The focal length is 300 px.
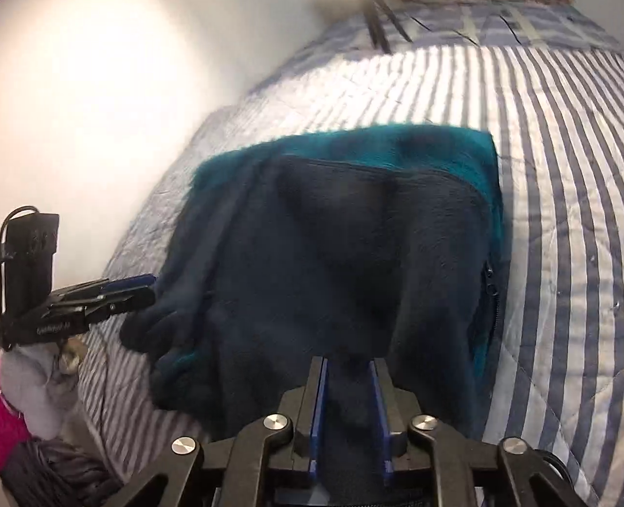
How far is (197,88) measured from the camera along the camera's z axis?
70.0cm

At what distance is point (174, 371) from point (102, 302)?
93mm

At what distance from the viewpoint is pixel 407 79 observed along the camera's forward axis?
37.6 cm

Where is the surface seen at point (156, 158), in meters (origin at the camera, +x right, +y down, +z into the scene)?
(-0.384, -0.241, 0.651)

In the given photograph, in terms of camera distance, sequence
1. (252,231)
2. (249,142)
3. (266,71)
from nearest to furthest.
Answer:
(252,231), (249,142), (266,71)

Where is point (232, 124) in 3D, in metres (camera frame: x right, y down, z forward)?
(-0.173, -0.279, 0.596)

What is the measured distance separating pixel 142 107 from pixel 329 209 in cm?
69.2

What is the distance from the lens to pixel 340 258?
0.482 feet

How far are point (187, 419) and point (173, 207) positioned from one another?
36.4cm

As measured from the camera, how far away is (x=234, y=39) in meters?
0.748

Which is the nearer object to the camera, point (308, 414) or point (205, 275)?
point (308, 414)

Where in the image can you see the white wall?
(96, 94)

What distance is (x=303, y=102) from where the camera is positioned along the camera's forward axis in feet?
1.556

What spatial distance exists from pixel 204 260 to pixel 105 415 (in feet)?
0.932

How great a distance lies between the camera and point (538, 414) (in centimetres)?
10.9

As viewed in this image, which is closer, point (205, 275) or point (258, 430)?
point (258, 430)

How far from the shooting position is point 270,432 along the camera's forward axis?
6.7cm

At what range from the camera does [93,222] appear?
1.766ft
